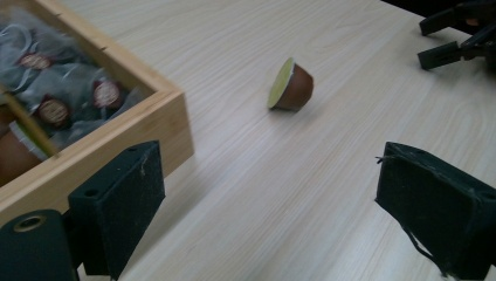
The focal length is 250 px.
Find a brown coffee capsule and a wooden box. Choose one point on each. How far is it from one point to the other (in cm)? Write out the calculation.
Brown coffee capsule: pixel (291, 90), depth ≈ 23.7 cm
Wooden box: pixel (156, 120), depth ≈ 16.4 cm
Offset across the image ≈ 10.6 cm
Depth offset = 23.7 − 16.4 = 7.3 cm
Straight-line distance = √(offset across the image² + depth offset²) = √(10.6² + 7.3²) = 12.9 cm
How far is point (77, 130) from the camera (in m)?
0.183
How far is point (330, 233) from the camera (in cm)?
19.3
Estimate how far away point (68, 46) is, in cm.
21.3
